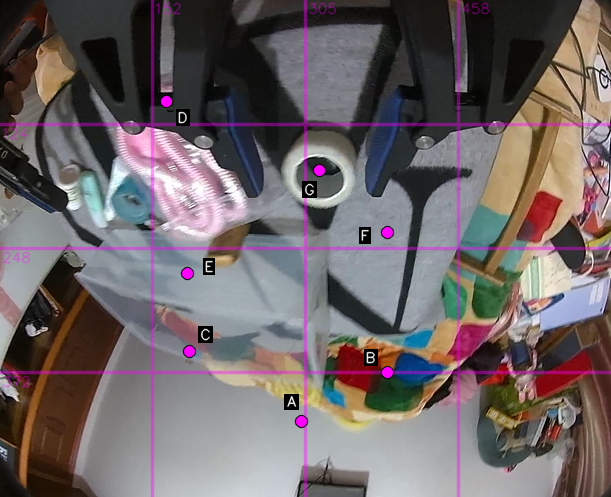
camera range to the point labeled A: 1372 mm
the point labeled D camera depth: 64 mm
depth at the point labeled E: 171 mm
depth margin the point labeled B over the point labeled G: 427 mm
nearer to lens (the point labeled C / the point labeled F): The point labeled F
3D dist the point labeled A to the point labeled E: 1633 mm
